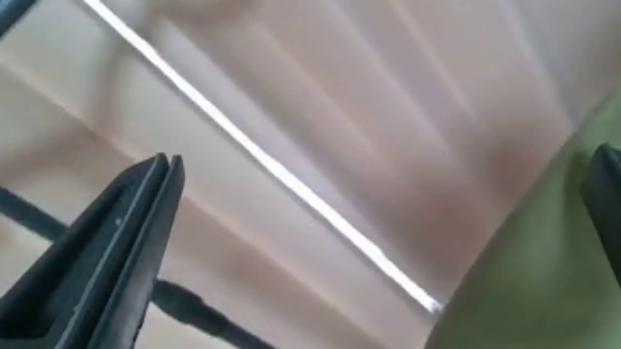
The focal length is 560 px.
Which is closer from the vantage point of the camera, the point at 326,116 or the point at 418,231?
the point at 326,116

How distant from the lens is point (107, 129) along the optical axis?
64.8 cm

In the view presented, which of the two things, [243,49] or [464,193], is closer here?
[243,49]

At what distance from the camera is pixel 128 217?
115mm

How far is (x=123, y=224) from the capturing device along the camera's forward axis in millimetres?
113

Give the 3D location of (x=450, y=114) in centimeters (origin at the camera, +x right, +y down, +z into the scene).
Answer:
(20.4, -8.9, 81.6)

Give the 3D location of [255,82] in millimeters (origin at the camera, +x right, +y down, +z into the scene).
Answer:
(-64, -107, 652)

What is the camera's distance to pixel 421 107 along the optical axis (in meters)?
0.790

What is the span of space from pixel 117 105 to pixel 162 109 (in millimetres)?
46

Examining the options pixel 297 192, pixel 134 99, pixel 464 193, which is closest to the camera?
pixel 134 99

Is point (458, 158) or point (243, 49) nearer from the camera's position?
point (243, 49)

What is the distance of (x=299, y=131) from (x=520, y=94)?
1.247 feet

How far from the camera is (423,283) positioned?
3.144 feet

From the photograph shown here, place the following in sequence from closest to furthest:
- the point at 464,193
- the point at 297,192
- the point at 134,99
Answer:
the point at 134,99 → the point at 297,192 → the point at 464,193

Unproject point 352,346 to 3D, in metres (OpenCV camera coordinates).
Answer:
(0.075, 0.320, 1.027)

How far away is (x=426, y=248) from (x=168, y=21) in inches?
22.33

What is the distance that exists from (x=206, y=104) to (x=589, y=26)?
2.005ft

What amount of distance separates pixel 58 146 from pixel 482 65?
1.853 feet

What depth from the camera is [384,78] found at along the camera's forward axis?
74.0 centimetres

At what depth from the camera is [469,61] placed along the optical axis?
0.786 m

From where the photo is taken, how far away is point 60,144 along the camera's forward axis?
2.050ft

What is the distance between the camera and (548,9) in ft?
2.628

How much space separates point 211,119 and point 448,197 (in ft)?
1.440
